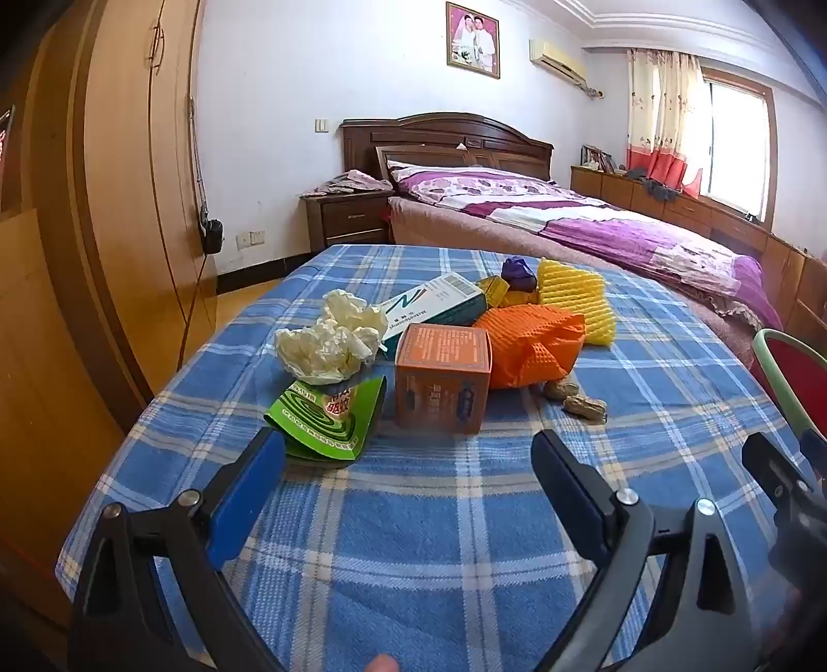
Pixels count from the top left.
> Does sliding the green packet across to the yellow foam netting bring it closer to the camera or take it farther from the camera?
farther
> When the orange box located at <442, 383> is moved over to the white-and-teal carton located at <434, 305>, does it end up farther from the camera or closer to it?
farther
> Is the orange box located at <442, 383> under 8 centimeters wide? (Y/N)
Y
> To put the crumpled tissue where the yellow foam netting is, should it go right or left in the photo?
right
> Is the orange box located at <442, 383> positioned on the right or on the left of the yellow foam netting, as seen in the image?
left
> Direction check: does moving the white-and-teal carton located at <434, 305> to the yellow foam netting mean going left or right in the image?
right
> Picture-wise, does getting the white-and-teal carton located at <434, 305> to the green packet require moving it down or up?
down
> I'm trying to figure out the layout here. Is the green packet on the left or the right of the yellow foam netting in the photo?
left
